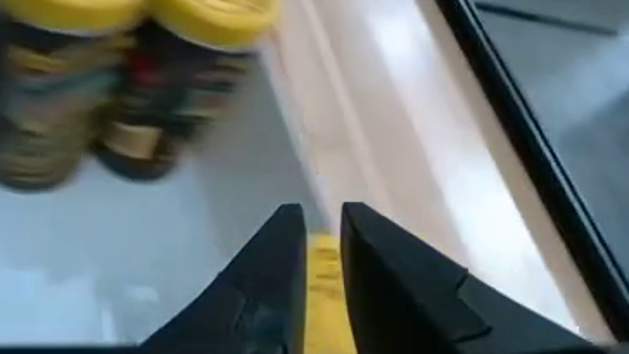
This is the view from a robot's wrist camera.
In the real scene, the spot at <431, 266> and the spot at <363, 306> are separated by 1.6 cm, point to point.
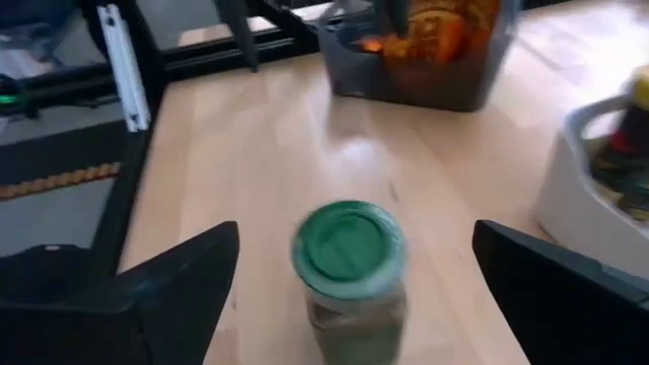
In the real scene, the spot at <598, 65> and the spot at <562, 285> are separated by 44.0 cm, point to point.
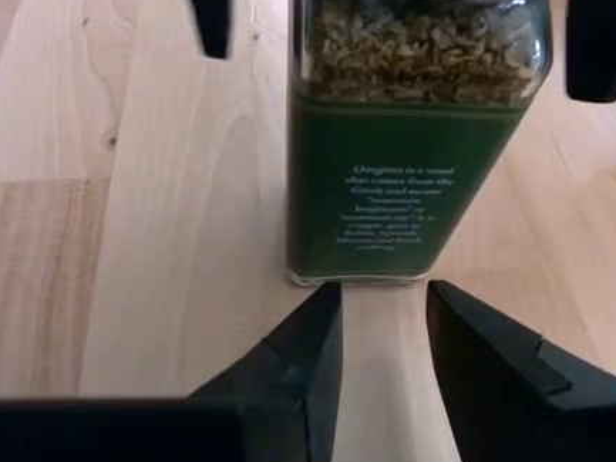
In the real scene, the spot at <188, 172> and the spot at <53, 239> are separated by 4.6 cm, point to point.
